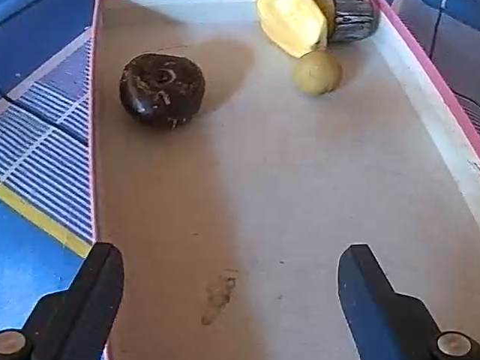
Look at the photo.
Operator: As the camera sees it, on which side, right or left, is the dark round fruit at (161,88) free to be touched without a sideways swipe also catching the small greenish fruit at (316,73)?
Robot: Left.
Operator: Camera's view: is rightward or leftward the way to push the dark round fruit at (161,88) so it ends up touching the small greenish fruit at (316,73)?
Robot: Rightward.
